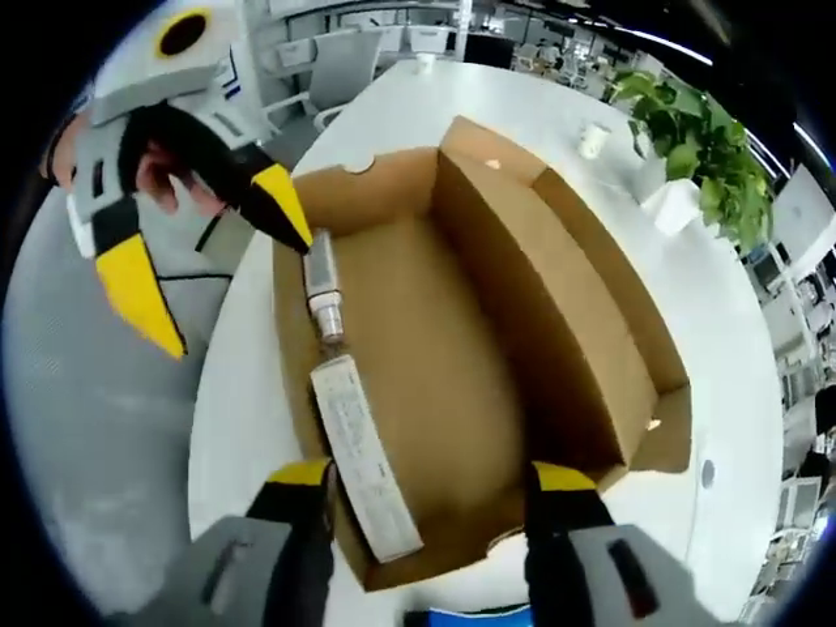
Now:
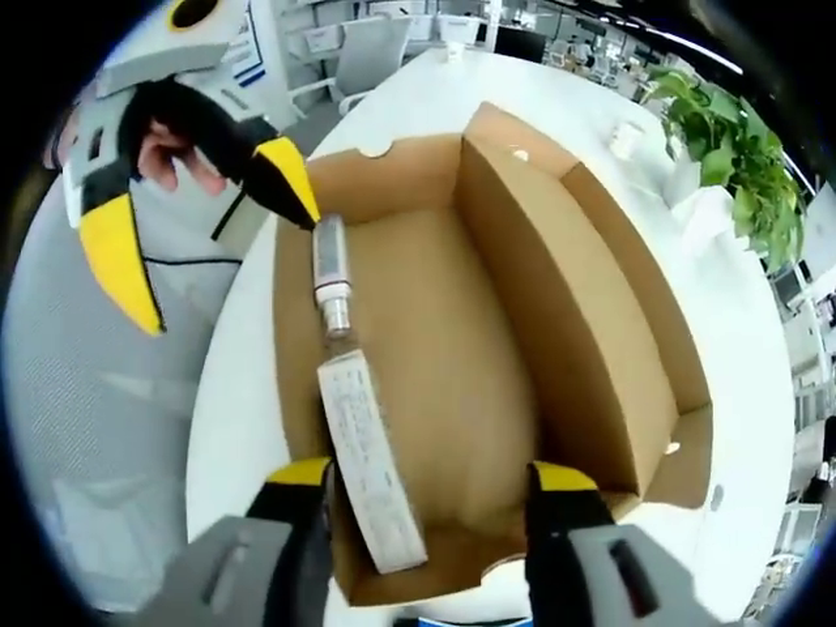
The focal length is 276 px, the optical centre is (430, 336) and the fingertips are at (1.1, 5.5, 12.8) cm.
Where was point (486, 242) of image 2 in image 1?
[464, 247]
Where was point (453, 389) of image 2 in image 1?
[440, 385]
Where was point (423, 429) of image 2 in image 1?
[413, 423]
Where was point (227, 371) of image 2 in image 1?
[225, 382]
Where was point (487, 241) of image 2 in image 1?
[466, 246]
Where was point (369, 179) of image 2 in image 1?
[352, 194]
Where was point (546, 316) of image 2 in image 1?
[524, 313]
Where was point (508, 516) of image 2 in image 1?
[502, 500]
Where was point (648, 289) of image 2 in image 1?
[620, 282]
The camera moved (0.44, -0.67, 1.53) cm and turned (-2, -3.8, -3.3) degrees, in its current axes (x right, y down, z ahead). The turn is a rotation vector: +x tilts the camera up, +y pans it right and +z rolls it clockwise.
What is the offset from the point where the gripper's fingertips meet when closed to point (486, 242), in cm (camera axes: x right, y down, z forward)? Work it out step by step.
In image 1: (464, 247)
Lens distortion: small
With the camera's turn undone = (464, 247) rotated by (2, 3.8, 3.3) degrees = (489, 238)
Shift in y = 238 - 242 = -4 px, too small to triangulate
Depth ~ 22.0 cm
Right of the camera ~ 4.7 cm
Down from the camera ~ -8.0 cm
From the fingertips = (right, down, depth) - fingertips = (4.7, -8.0, 22.0) - (1.1, 5.5, 12.8) = (3.6, -13.5, 9.2) cm
Between the fingers? no
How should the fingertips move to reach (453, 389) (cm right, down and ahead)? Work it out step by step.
In image 1: (440, 385)
Lens distortion: small
With the camera's turn undone = (440, 385) rotated by (2, 3.8, 3.3) degrees = (456, 376)
Shift in y = 376 - 389 = -13 px
Pixels from centre = 376 - 336 = 40 px
Depth = (focal length * move down - pixels from centre * move ahead) / shift = (276 * (-0.67) - 40 * 1.53) / (-13) = (-184.92 - 61.2) / (-13) = -246.12 / (-13) = 18.9 cm
Right of the camera = (x - centre x) * depth / focal length = (453 - 430) * 18.9 / 276 = 1.6 cm
Down from the camera = (y - centre y) * depth / focal length = (389 - 336) * 18.9 / 276 = 3.6 cm
From the fingertips = (right, down, depth) - fingertips = (1.6, 3.6, 18.9) - (1.1, 5.5, 12.8) = (0.5, -1.9, 6.1) cm
Between the fingers? no
